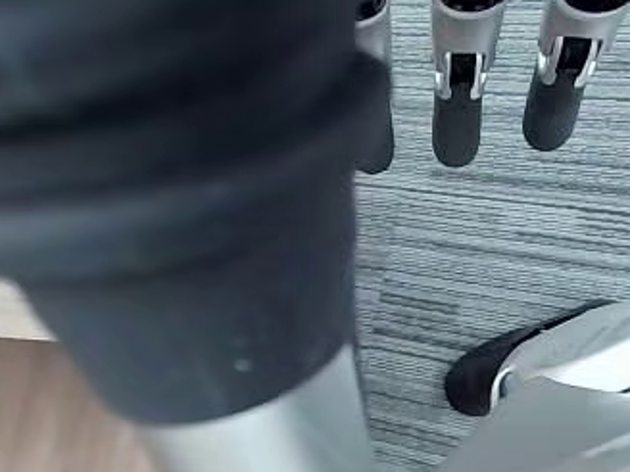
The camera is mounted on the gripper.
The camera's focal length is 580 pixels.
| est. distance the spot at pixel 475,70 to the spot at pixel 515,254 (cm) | 44.8 |
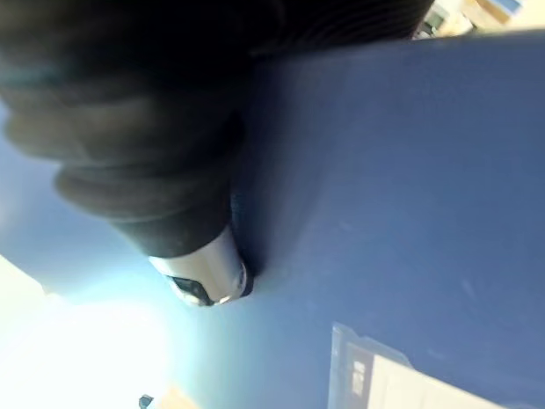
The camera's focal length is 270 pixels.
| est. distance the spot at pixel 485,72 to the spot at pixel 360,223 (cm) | 3.4 |
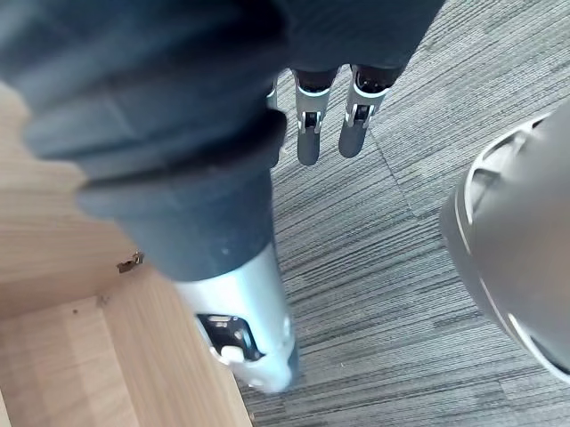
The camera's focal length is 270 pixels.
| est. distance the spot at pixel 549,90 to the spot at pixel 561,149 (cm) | 44.9 |
